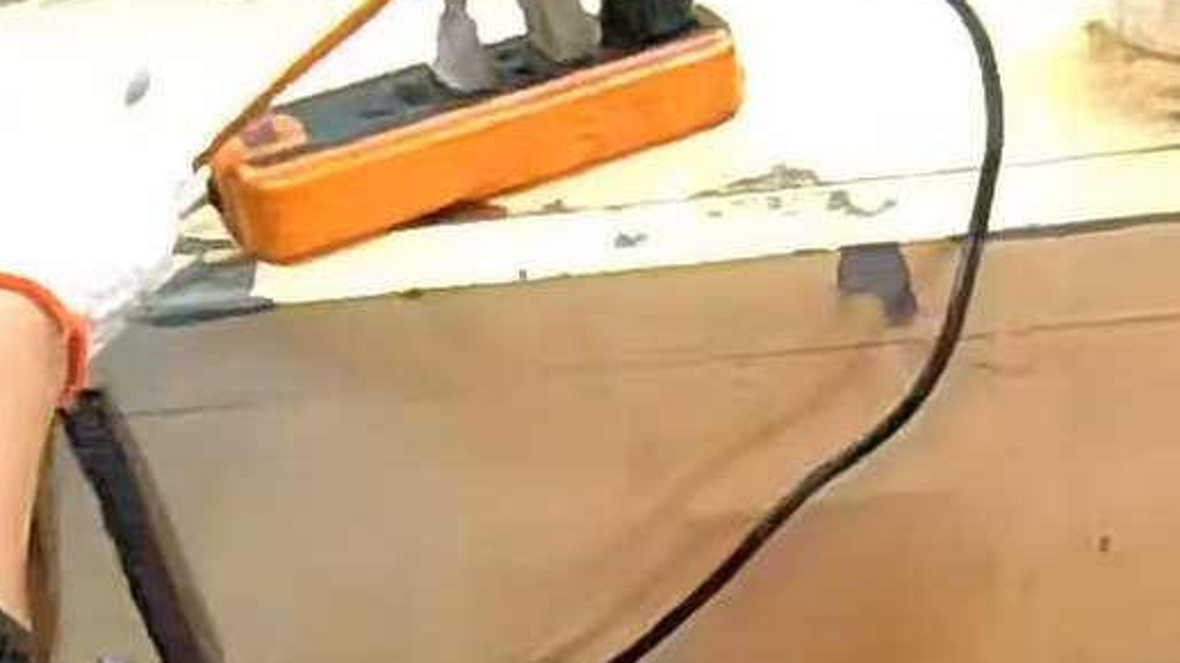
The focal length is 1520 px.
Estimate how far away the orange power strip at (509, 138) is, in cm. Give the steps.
Edge pixels: (215, 205), (736, 38)
Real size ≈ 19.3 cm
Size in the image = √((736 − 215)² + (205 − 38)²) = 547 px
Distance from the camera = focal length × real size ÷ size in the image = 1520 × 19.3 ÷ 547 = 53.6 cm
